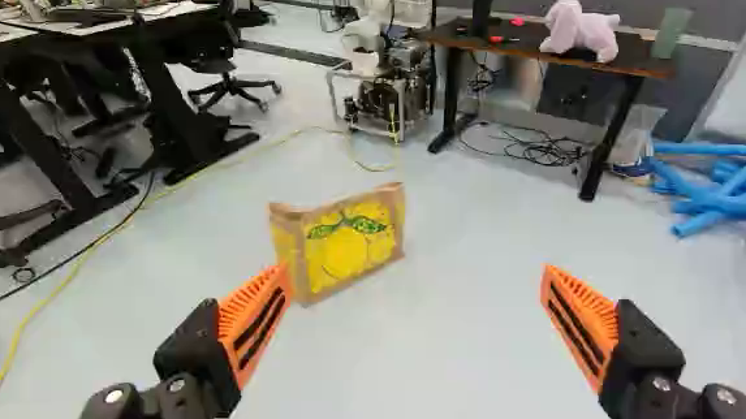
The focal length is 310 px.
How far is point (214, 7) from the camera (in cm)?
141.3
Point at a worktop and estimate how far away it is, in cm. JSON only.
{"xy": [509, 46], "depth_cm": 136.7}
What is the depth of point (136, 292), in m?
1.144
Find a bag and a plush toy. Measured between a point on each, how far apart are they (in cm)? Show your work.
Bag: at (337, 245), depth: about 113.6 cm
Plush toy: at (581, 30), depth: about 121.3 cm
Offset in the image plane: about 124.5 cm
Depth offset = 121.3 - 113.6 = 7.7 cm
Total distance = sqrt(offset in the image plane^2 + depth offset^2) = sqrt(124.5^2 + 7.7^2) = 124.7 cm
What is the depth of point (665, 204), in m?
1.522
